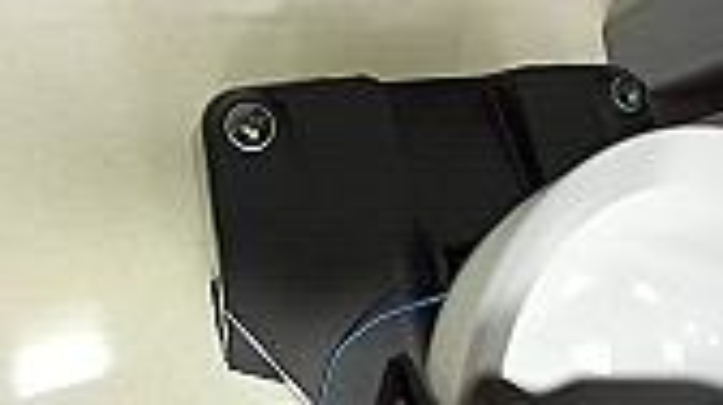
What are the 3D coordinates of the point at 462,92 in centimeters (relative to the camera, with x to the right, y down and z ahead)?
(14.7, -16.0, 56.7)

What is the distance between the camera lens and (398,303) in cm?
42.4

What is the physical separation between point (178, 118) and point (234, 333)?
0.458 meters

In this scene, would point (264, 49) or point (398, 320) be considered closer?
point (398, 320)

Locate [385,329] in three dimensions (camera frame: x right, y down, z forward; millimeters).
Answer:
(25, 135, 414)

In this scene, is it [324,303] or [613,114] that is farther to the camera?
[613,114]

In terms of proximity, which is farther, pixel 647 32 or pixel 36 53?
pixel 647 32

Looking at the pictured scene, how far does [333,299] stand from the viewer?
0.416m

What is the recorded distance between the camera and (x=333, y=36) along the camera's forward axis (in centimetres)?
78.7

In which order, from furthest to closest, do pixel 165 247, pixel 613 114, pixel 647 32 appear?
pixel 647 32 → pixel 165 247 → pixel 613 114

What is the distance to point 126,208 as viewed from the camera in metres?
0.666

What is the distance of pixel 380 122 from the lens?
47.4 cm

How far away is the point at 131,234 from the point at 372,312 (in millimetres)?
475

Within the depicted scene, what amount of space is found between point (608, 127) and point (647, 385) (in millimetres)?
519

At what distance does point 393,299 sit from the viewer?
0.424 metres

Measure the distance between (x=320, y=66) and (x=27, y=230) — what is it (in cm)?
57.6

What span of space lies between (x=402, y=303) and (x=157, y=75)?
598 mm

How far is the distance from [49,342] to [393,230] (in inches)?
23.58

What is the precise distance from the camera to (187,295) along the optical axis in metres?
0.670

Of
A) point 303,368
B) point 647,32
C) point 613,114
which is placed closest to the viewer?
point 303,368

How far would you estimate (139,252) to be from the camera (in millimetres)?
663

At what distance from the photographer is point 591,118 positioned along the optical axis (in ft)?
1.842

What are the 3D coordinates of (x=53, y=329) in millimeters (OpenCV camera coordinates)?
(-495, 205, 628)
